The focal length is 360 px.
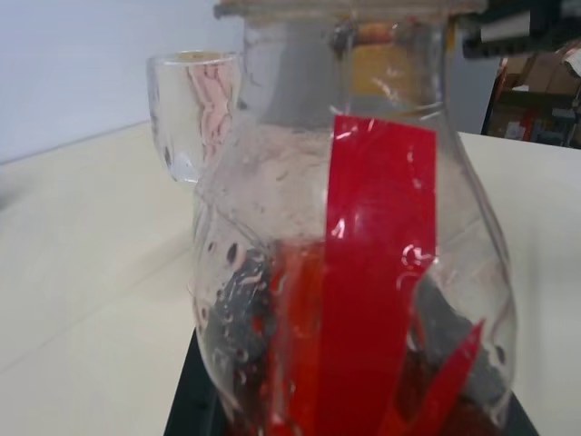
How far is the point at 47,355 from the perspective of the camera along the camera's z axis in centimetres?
24.5

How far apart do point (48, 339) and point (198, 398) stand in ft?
0.843

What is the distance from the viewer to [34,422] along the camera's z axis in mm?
206

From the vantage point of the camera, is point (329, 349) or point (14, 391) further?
point (14, 391)

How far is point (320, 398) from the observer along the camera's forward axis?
0.173 ft

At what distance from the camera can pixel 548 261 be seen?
0.319 meters

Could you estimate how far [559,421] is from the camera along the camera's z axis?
20.0 cm

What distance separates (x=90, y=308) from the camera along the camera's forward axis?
28.4cm

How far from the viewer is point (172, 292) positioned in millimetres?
297

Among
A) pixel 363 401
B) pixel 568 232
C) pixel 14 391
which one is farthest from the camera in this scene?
pixel 568 232

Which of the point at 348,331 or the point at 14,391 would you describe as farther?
the point at 14,391

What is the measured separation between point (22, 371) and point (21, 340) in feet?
0.102

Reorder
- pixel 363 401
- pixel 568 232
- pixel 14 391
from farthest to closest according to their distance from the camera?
1. pixel 568 232
2. pixel 14 391
3. pixel 363 401

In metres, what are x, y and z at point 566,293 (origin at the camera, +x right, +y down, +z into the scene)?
(0.217, 0.059, 0.285)

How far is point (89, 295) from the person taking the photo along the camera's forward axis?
29.7 centimetres

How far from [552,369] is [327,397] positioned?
0.247m

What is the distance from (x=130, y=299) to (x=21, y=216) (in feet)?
0.756

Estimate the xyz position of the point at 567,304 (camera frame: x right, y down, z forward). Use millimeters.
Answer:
(211, 65, 274)

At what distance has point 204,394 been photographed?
2.51 inches

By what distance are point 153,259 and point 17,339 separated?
117 millimetres

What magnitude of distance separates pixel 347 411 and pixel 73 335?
272 mm

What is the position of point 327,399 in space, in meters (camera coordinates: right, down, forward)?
(0.005, 0.026, 0.052)

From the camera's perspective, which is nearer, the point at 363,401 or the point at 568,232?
the point at 363,401
